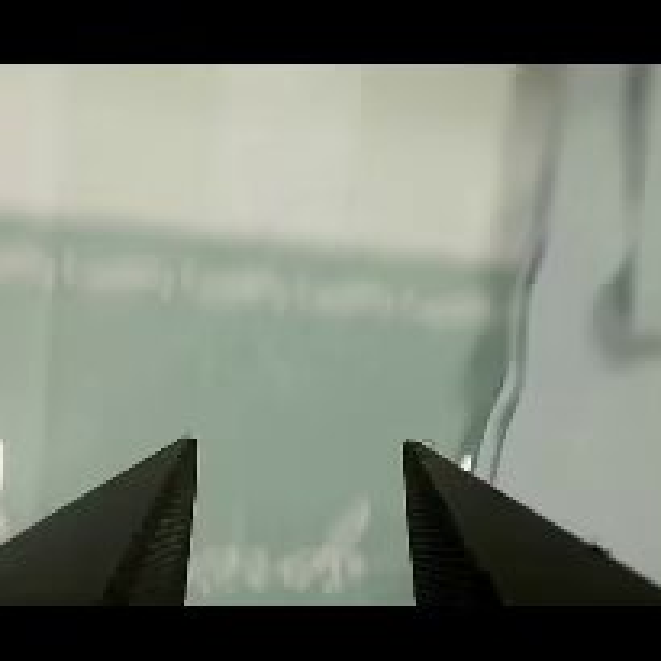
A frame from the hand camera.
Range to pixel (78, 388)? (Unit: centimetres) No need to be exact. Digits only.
25
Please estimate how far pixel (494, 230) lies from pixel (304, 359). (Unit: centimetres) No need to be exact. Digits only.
7
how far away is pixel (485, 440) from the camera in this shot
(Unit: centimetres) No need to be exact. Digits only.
28
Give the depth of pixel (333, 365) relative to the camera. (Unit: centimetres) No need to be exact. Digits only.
26
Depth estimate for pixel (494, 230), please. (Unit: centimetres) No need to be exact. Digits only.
25
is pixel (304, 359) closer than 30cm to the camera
yep
